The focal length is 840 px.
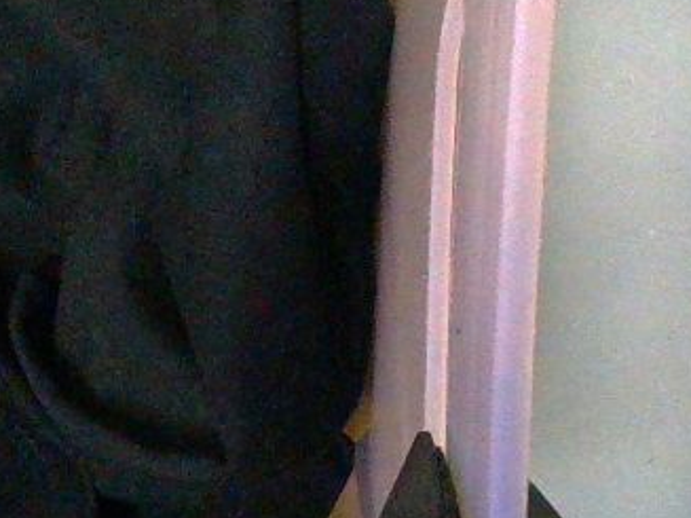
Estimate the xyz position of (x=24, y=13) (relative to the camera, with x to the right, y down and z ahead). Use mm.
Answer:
(-89, -68, 234)

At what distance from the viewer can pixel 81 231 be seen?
238 millimetres

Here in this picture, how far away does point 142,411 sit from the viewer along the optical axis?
0.750 feet

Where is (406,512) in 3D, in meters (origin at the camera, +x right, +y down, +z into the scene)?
(0.006, 0.025, 0.083)

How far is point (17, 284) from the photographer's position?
0.250 m

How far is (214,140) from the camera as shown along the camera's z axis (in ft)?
0.667

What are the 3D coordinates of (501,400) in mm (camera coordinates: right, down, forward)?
(14, 13, 75)

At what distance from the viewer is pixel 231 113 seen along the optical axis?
0.659ft

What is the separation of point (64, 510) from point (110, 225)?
0.088 metres

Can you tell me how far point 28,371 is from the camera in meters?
0.239

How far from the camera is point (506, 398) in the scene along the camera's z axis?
0.246 ft

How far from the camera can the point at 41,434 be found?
247 mm

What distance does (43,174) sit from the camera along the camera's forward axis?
24.9 cm
